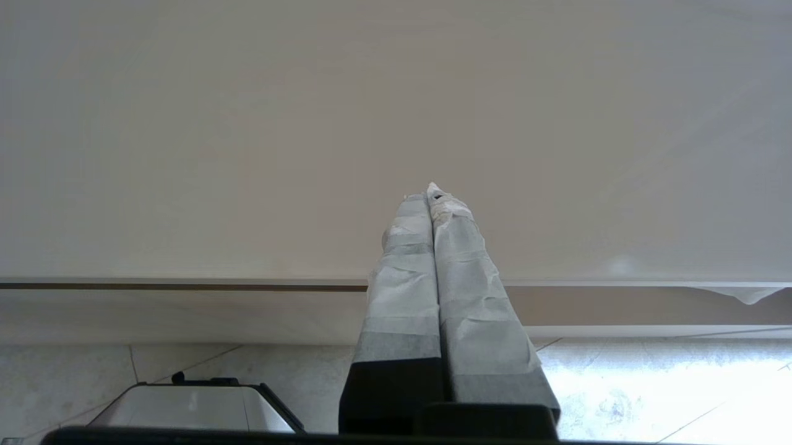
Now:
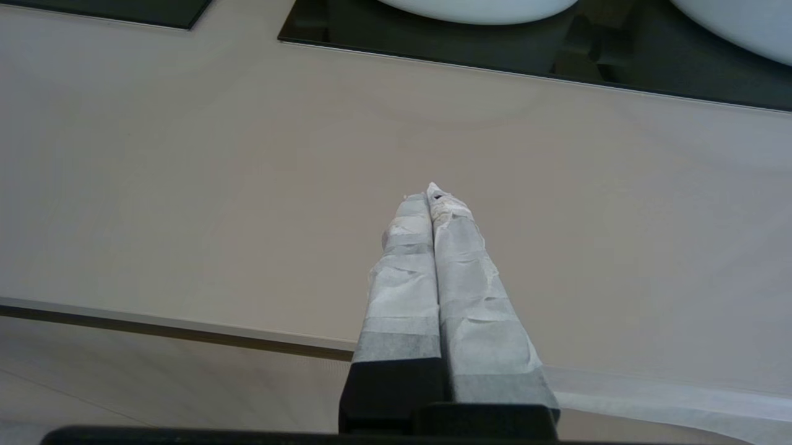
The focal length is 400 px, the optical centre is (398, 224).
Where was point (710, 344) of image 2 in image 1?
[706, 234]
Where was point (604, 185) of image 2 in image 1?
[598, 57]
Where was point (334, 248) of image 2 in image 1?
[283, 170]
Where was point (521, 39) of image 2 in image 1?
out of view
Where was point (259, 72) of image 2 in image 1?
out of view
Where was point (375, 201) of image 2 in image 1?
[326, 105]
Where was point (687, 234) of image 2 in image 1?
[691, 109]
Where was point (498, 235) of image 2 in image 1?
[475, 133]
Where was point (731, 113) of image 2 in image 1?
out of view
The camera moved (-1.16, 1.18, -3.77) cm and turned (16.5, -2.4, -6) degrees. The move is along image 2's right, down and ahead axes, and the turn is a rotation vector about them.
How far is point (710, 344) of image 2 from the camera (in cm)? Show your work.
Match in image 1: (706, 234)
Lens distortion: small
Without the rotation = (706, 234) rotated by (-16.5, 2.4, 6) degrees = (746, 393)
Parallax in y = 393 - 344 = 49 px
Pixels from centre = 393 - 224 = 169 px
Depth = (focal length · move down - pixels from centre · move ahead) / parallax = (400 · 1.18 - 169 · (-3.77)) / 49 = (472 - (-637.13)) / 49 = 1109.13 / 49 = 22.6 cm
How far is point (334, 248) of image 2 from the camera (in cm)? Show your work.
Match in image 1: (283, 170)
Lens distortion: small
Without the rotation = (283, 170) rotated by (-16.5, 2.4, 6) degrees = (301, 275)
Parallax in x = 301 - 334 = -33 px
Pixels from centre = 301 - 398 = -97 px
Depth = (focal length · move right - pixels from centre · move ahead) / parallax = (400 · (-1.16) - (-97) · (-3.77)) / (-33) = (-464 - 365.69) / (-33) = -829.69 / (-33) = 25.1 cm
